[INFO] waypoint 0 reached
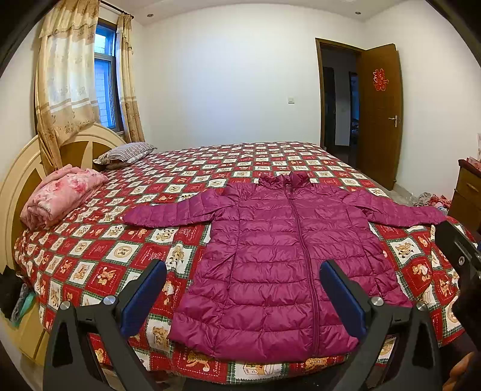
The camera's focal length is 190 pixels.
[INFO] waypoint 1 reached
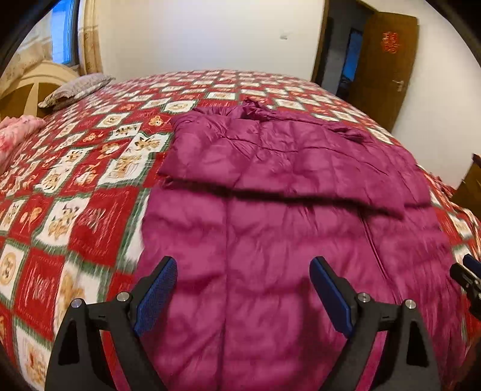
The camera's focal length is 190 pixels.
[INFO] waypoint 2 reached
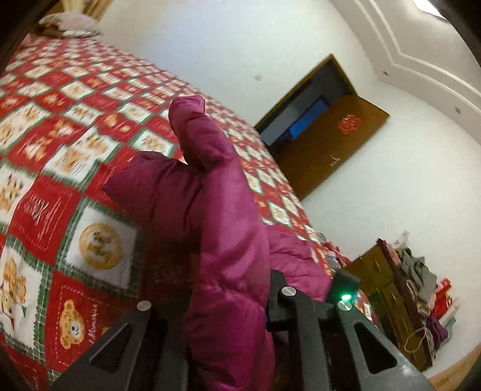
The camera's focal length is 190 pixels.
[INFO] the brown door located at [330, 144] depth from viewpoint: 88 inches
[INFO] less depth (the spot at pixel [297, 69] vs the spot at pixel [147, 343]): the spot at pixel [147, 343]
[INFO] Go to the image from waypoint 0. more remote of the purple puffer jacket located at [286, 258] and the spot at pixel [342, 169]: the spot at pixel [342, 169]
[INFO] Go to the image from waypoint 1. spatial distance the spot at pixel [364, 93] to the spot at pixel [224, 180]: 110 inches
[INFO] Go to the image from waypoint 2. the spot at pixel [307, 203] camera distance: 95 inches
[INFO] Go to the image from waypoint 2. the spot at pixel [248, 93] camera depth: 78 inches
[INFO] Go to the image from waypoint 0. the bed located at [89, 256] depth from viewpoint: 16 inches
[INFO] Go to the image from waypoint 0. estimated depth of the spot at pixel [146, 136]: 89 inches
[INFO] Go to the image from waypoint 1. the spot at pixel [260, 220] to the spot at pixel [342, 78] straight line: 170 inches
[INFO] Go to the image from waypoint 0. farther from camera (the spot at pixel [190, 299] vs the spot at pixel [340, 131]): the spot at pixel [340, 131]
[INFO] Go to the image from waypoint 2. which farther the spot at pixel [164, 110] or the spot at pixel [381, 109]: the spot at pixel [381, 109]
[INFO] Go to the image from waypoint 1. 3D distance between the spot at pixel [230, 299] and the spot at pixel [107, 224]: 6 inches
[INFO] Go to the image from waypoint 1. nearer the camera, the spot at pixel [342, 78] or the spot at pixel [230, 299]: the spot at pixel [230, 299]
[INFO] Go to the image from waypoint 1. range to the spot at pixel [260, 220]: 6 inches
